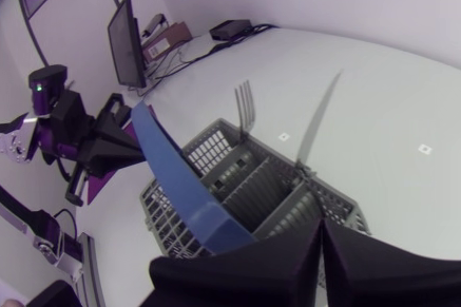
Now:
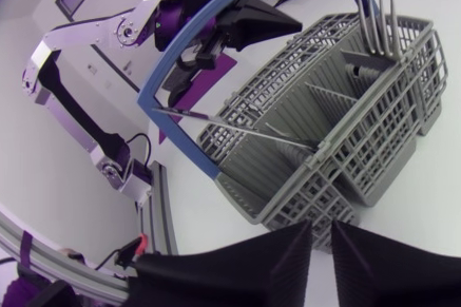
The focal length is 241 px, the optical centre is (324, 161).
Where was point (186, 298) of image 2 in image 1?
on the gripper
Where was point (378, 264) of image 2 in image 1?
on the gripper
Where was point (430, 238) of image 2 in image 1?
out of view
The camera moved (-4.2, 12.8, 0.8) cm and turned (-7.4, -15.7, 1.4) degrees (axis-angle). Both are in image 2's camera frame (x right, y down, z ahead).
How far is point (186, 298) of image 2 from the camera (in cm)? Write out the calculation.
Same point in image 1: it moves with the camera, so can't triangulate
Depth by eye ≈ 3.6 cm
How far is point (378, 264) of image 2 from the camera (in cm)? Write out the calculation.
Same point in image 1: it moves with the camera, so can't triangulate
Depth by eye ≈ 5.2 cm
